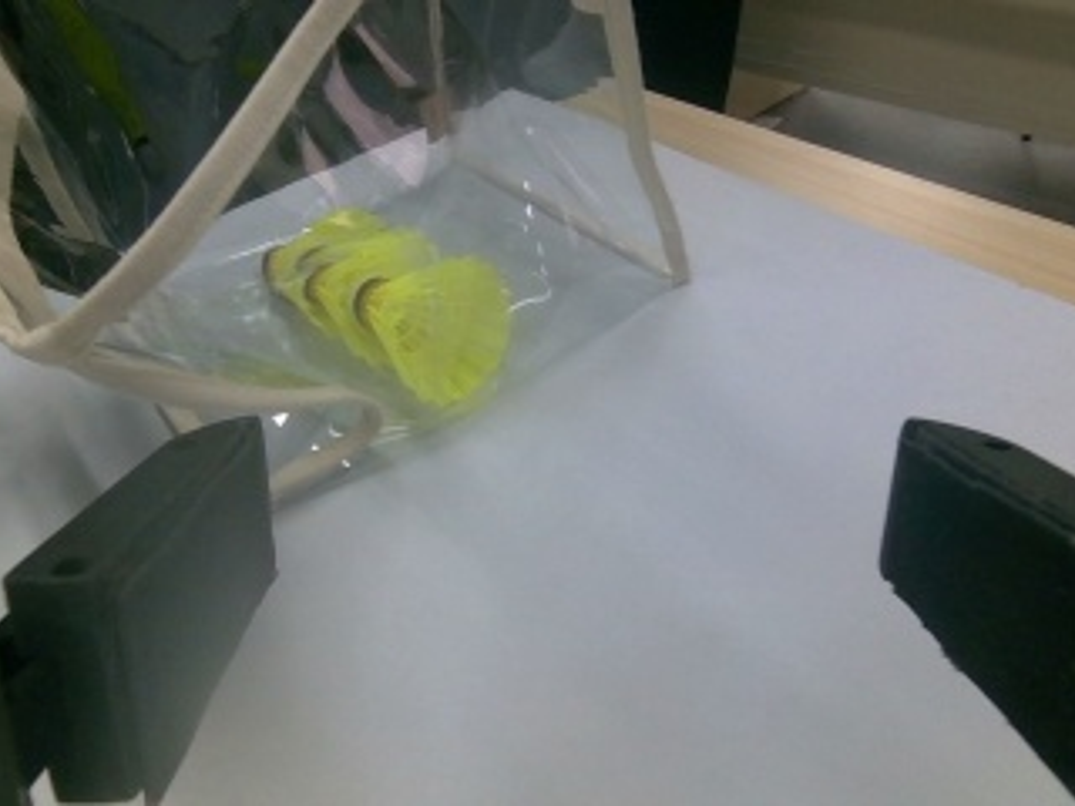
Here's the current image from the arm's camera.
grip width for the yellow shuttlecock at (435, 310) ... 6 cm
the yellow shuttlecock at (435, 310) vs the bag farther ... the bag
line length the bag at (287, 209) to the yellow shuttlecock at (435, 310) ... 22 cm
